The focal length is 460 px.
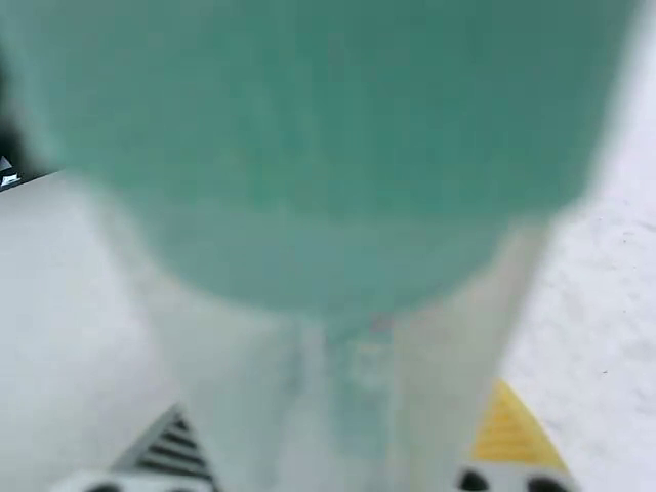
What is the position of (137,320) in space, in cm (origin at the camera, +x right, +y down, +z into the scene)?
(-11.7, 4.7, 28.5)

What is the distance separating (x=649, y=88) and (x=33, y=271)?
0.51m

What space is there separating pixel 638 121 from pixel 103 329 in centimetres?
42.0

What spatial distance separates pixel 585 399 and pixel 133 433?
22.2cm

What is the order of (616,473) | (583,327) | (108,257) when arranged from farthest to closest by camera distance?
(108,257), (583,327), (616,473)

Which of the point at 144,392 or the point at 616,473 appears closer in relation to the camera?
the point at 616,473

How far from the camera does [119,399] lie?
0.25 metres

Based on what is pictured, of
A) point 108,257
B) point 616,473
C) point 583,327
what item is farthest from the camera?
point 108,257

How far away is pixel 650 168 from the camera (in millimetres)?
328

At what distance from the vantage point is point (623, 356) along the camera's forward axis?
0.763ft

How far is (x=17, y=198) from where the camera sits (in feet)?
1.29

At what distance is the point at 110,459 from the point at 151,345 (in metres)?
0.06

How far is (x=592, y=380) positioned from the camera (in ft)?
0.74

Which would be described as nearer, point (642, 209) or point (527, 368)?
point (527, 368)

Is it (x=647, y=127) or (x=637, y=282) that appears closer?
(x=637, y=282)

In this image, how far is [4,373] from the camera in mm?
269

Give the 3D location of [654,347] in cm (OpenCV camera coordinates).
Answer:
(16.5, 5.2, 23.3)

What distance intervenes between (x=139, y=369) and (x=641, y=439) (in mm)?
250

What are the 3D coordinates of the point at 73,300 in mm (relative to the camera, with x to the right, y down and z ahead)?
(-166, 37, 303)

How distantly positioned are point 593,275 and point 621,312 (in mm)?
27

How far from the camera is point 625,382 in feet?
0.73

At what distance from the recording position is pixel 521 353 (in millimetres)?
241

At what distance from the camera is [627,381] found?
0.22 meters
